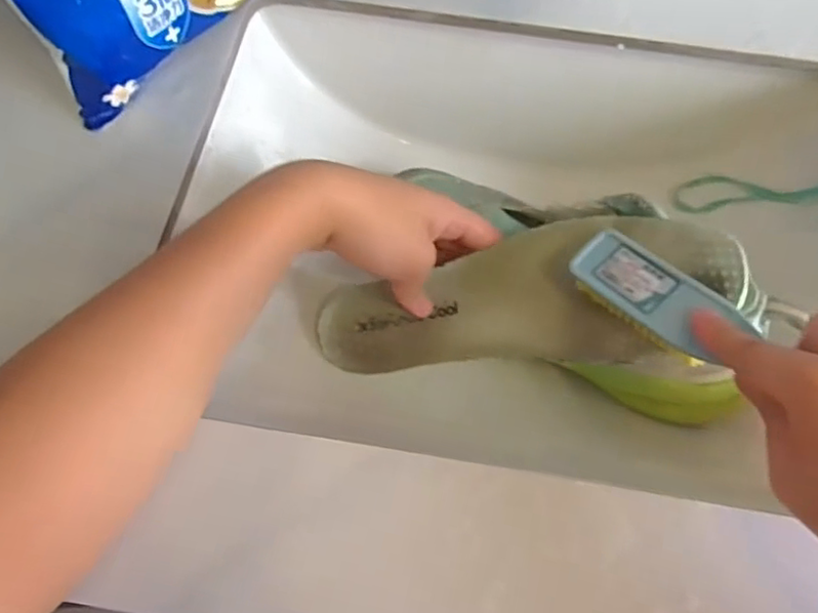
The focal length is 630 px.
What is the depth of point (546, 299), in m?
0.390
